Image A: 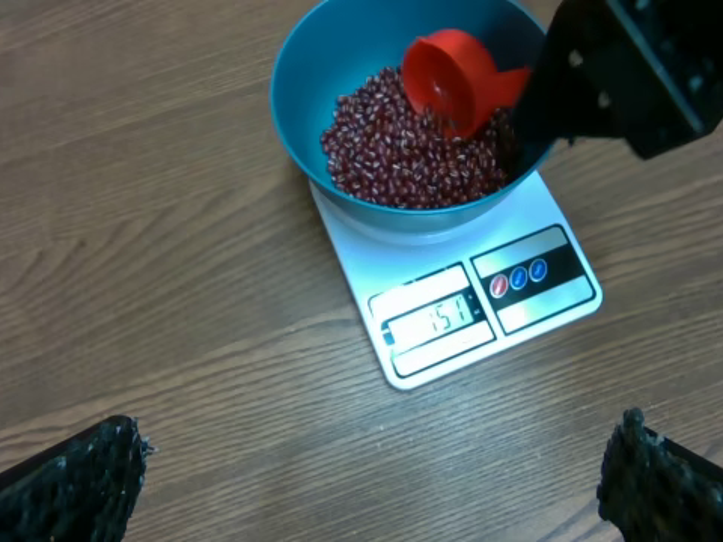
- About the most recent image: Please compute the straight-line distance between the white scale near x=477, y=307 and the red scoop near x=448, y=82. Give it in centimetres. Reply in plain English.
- Close to 14.0 centimeters.
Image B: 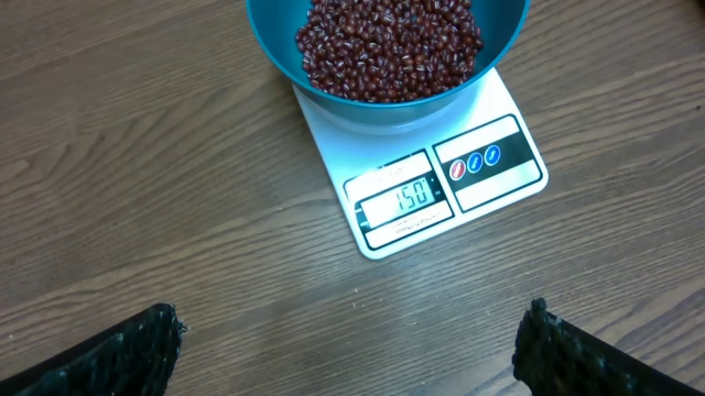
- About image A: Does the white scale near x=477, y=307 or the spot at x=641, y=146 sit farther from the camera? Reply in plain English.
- Looks like the white scale near x=477, y=307.
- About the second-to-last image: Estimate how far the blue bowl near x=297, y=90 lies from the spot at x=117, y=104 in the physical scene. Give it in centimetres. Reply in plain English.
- Around 20.1 centimeters.
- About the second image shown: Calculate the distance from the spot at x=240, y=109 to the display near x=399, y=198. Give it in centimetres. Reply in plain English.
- roughly 15.9 centimeters
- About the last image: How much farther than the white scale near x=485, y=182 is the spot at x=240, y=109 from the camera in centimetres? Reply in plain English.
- The spot at x=240, y=109 sits 4.4 centimeters further back.
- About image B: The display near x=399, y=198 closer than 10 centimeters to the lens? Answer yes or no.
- no
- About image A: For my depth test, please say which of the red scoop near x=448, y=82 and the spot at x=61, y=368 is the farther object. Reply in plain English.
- The spot at x=61, y=368, it's more distant.
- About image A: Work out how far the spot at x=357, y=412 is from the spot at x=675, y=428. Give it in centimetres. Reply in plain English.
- About 19.9 centimeters, straight-line.
